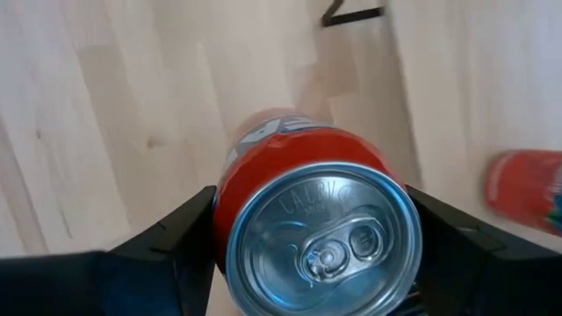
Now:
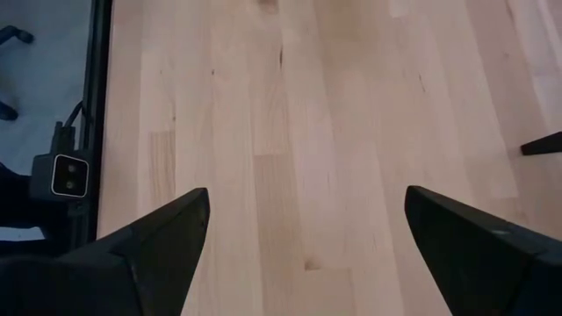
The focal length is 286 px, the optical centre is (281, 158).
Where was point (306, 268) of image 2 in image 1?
[149, 145]
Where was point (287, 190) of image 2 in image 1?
[118, 79]
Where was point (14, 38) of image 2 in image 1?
out of view
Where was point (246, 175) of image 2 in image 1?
[72, 68]
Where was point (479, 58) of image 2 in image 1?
out of view
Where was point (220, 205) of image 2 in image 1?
[52, 102]
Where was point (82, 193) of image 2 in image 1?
out of view
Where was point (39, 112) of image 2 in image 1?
out of view
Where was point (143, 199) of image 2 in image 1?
out of view
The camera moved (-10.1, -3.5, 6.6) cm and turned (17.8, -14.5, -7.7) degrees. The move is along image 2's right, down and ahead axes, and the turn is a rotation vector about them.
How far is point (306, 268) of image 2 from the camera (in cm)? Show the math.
Match in image 1: (149, 145)
Lens distortion: small
With the camera's turn undone = (149, 145) rotated by (-17.8, 14.5, 7.7) degrees = (224, 221)
Parallax in x = 224 - 306 = -82 px
Pixels from centre = 224 - 281 = -57 px
Depth = (focal length * move right - pixels from centre * move ahead) / parallax = (286 * (-10.1) - (-57) * 6.6) / (-82) = (-2888.6 - (-376.2)) / (-82) = -2512.4 / (-82) = 30.6 cm
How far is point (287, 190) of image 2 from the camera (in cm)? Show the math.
Match in image 1: (118, 79)
Lens distortion: small
With the camera's turn undone = (118, 79) rotated by (-17.8, 14.5, 7.7) degrees = (213, 159)
Parallax in x = 213 - 287 = -74 px
Pixels from centre = 213 - 281 = -68 px
Depth = (focal length * move right - pixels from centre * move ahead) / parallax = (286 * (-10.1) - (-68) * 6.6) / (-74) = (-2888.6 - (-448.8)) / (-74) = -2439.8 / (-74) = 33.0 cm
